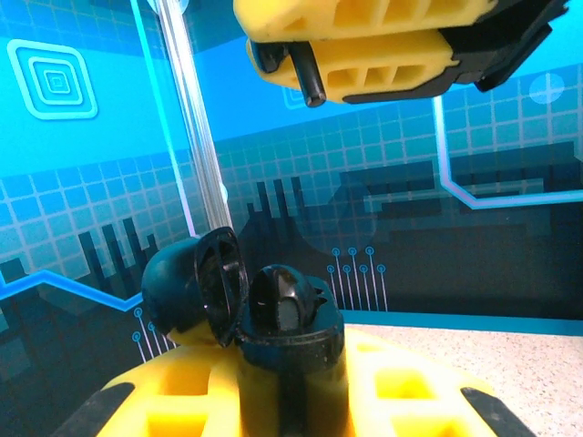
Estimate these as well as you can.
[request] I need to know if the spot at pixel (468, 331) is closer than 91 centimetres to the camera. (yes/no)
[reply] Yes
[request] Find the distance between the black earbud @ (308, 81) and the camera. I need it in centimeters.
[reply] 9.8 centimetres
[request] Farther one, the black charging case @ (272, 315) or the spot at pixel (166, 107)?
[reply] The spot at pixel (166, 107)
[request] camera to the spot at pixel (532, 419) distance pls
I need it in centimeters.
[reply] 41.9 centimetres
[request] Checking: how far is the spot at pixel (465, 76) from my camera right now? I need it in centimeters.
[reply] 12.2 centimetres
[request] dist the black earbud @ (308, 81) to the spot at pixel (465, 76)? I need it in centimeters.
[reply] 6.2 centimetres
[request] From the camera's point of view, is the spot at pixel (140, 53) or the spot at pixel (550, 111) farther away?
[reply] The spot at pixel (140, 53)
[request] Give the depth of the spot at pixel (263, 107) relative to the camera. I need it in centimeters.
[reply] 73.6 centimetres
